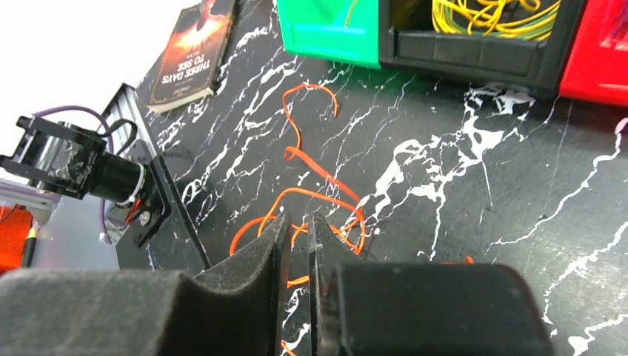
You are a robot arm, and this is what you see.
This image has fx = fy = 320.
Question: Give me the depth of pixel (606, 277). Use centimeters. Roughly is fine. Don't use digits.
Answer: sixteen centimetres

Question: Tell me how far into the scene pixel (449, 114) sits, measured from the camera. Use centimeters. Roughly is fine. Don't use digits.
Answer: twenty-four centimetres

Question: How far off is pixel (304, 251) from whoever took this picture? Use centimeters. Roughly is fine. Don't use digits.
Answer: twenty-seven centimetres

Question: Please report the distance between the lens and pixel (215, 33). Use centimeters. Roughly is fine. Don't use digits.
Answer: fifty centimetres

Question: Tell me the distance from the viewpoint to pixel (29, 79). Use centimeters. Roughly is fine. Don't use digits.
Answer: fifty-seven centimetres

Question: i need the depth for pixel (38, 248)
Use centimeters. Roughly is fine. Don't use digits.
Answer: sixty-three centimetres

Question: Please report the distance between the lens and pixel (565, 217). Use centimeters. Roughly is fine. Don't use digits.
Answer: seventeen centimetres

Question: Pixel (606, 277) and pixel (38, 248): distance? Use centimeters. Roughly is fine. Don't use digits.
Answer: eighty-five centimetres

